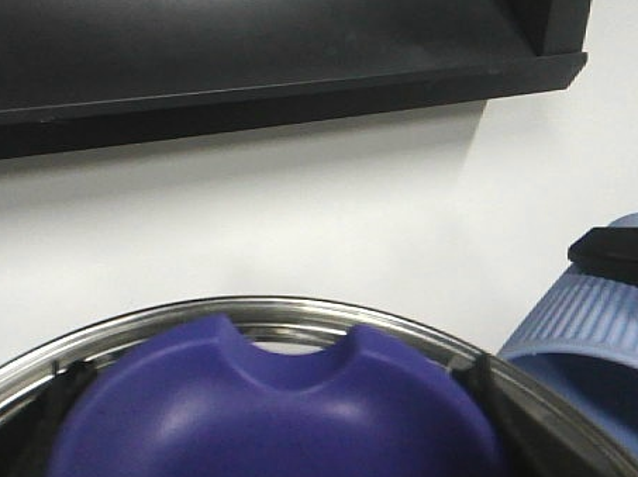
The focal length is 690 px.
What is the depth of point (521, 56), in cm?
39.3
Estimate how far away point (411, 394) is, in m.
0.090
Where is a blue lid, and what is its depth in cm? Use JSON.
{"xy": [219, 459], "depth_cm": 8.8}
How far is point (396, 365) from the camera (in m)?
0.091
